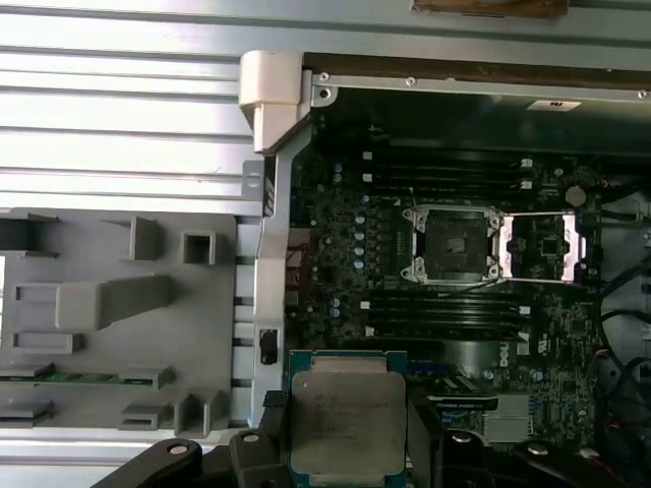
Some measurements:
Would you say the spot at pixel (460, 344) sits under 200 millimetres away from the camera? no
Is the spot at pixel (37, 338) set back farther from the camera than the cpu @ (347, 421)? yes
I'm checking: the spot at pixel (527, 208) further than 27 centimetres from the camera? yes
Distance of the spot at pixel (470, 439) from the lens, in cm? 10.9 centimetres
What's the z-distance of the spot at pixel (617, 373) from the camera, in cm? 39.1 centimetres
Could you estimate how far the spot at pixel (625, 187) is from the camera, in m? 0.397 metres
